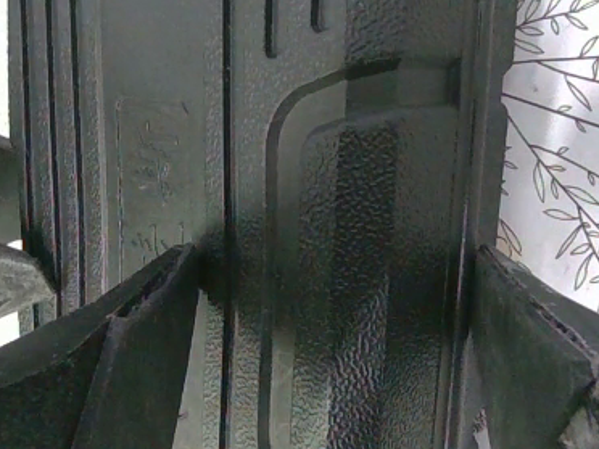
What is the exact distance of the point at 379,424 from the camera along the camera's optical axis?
12.3cm

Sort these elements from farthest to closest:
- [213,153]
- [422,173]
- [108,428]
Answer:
[213,153] > [422,173] > [108,428]

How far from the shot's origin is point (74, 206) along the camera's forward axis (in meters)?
0.18

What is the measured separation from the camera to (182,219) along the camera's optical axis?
0.502 feet

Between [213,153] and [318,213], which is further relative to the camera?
[213,153]

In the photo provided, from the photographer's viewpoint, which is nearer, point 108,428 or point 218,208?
point 108,428

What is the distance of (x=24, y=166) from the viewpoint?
19.7 centimetres

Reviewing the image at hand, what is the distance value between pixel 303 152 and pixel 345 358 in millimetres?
40

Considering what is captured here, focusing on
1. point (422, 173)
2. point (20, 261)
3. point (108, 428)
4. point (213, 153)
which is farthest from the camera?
point (20, 261)

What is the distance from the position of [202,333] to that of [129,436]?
5.5cm

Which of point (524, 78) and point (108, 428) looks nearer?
point (108, 428)

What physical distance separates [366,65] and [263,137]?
1.10 inches

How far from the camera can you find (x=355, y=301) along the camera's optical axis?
11.9cm

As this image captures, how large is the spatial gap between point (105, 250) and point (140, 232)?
0.02m

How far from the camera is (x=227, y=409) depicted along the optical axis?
0.496 ft

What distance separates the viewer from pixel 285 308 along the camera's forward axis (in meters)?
0.13

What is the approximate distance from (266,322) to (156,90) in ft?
0.20

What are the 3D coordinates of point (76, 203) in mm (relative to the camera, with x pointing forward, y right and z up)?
(181, -62, 6)

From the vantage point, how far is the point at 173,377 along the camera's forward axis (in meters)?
0.12

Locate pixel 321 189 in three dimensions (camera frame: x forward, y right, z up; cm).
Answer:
(11.7, 0.4, 0.7)

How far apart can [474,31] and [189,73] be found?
0.205ft

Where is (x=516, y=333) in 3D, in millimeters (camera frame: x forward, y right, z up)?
(105, 36, -18)

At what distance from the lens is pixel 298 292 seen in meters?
0.13
